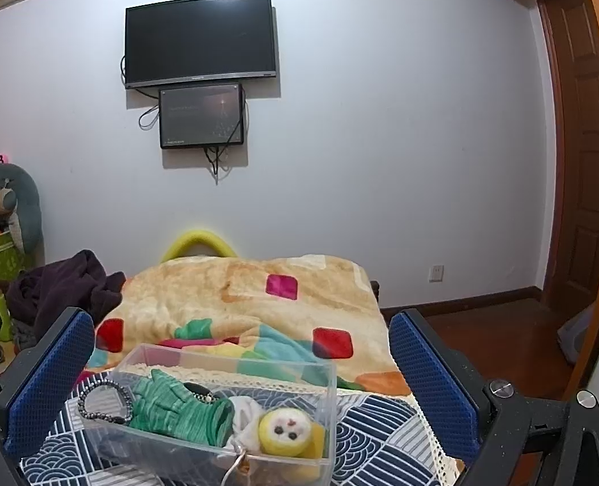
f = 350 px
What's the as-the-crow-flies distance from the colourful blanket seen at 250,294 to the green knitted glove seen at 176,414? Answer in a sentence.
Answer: It comes to 0.58 metres.
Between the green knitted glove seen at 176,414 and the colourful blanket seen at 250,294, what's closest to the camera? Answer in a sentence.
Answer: The nearer one is the green knitted glove.
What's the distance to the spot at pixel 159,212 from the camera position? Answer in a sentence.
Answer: Its depth is about 1.63 metres.
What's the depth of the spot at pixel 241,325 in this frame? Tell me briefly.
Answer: About 0.71 metres.
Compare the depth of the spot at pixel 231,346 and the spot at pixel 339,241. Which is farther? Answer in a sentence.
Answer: That would be the spot at pixel 339,241.
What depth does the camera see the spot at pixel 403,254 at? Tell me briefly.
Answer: 1.82 metres or so.
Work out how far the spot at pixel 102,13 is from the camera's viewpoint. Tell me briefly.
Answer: Maybe 1.32 metres.
